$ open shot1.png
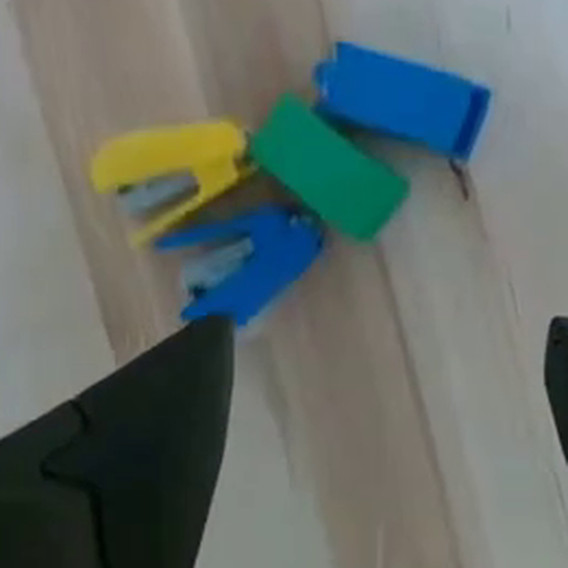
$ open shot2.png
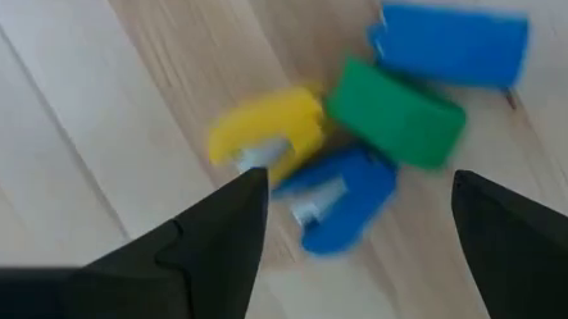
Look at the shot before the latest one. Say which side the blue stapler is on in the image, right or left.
Right
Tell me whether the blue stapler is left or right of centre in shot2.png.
Right
